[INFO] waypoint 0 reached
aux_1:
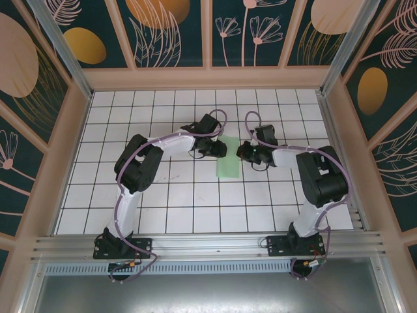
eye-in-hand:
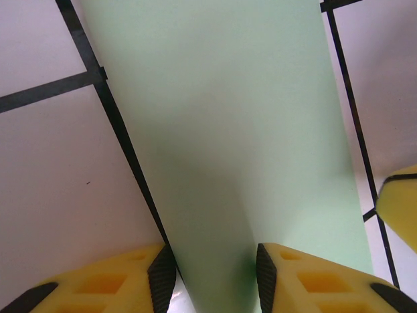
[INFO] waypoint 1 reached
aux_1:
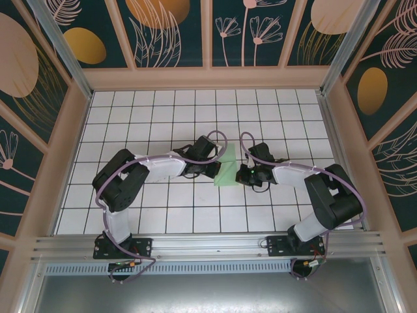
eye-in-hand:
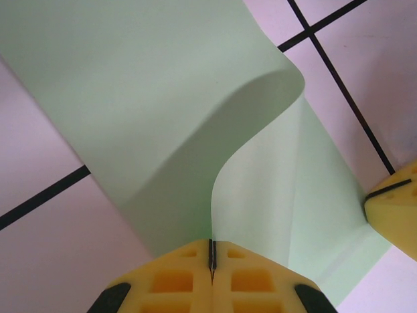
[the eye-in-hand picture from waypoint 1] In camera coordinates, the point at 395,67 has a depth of 148 mm.
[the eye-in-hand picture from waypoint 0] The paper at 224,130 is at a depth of 95 mm.
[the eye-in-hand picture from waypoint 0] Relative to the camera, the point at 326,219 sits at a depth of 119 mm.
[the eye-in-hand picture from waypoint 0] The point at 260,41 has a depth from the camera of 100 mm.
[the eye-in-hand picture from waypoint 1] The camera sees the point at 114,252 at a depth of 99 mm.
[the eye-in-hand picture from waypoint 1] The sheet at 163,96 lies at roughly 109 mm from the camera.
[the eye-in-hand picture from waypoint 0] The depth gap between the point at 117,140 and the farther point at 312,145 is 29 mm.
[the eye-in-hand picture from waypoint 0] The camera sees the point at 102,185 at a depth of 83 mm.
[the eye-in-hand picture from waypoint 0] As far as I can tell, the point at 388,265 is 140 mm from the camera.
